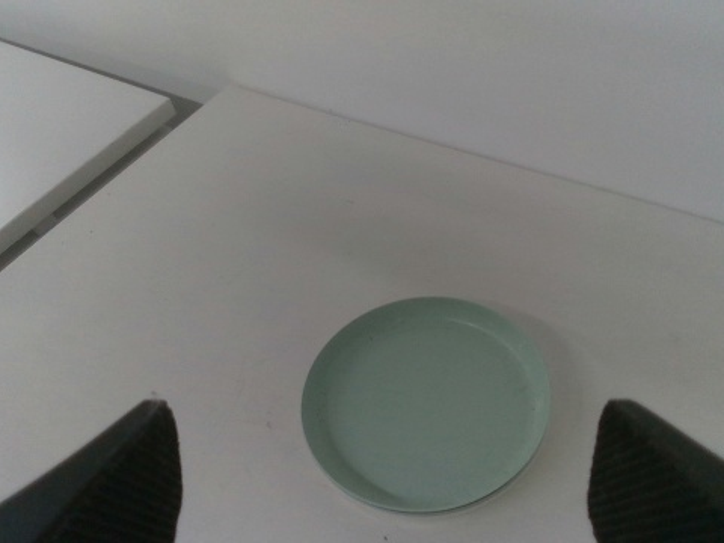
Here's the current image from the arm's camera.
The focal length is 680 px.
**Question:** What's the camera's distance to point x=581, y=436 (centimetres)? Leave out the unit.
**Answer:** 49.0

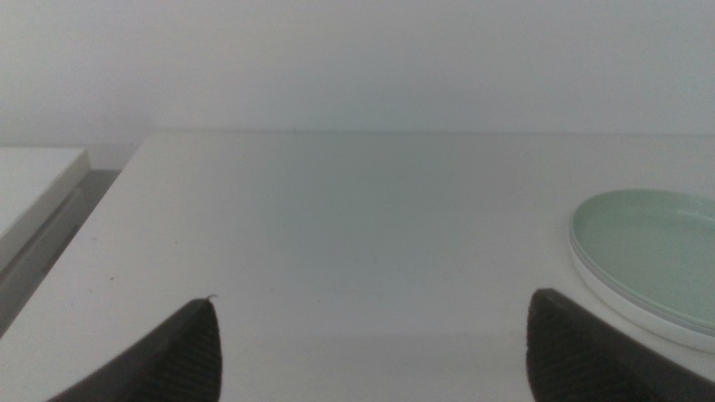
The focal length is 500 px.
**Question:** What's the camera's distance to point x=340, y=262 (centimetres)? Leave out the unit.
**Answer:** 39.7

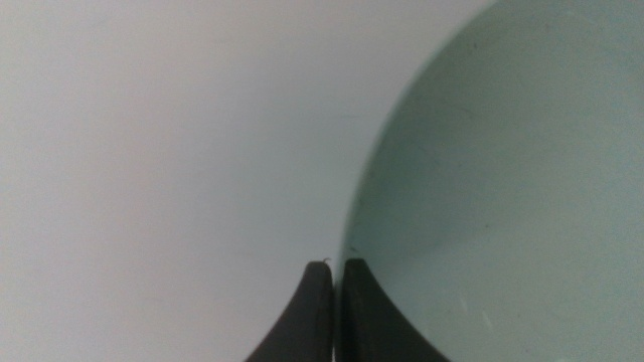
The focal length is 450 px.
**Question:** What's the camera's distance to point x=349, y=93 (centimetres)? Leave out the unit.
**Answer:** 28.7

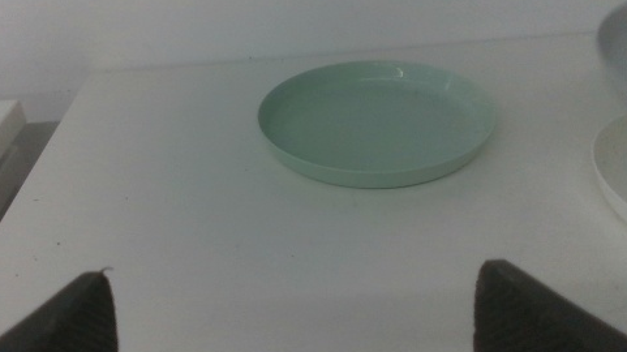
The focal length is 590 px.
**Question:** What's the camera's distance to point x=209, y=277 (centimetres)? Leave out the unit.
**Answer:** 34.4

